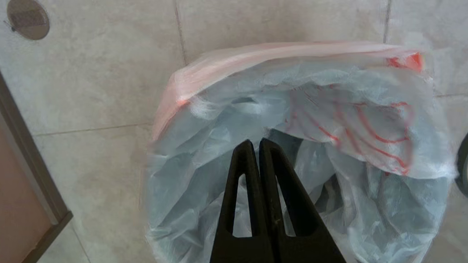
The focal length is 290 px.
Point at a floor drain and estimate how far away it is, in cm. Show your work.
Location: (28, 18)
Edge pixels: (8, 19), (49, 19)
Size in the image = 49 - 8 = 41 px
Physical size ≈ 6.3 cm
Distance = focal length · physical size / size in the image = 290 · 6.3 / 41 = 44.6 cm
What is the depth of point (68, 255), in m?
0.664
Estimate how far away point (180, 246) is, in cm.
27.8
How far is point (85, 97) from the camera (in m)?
0.490
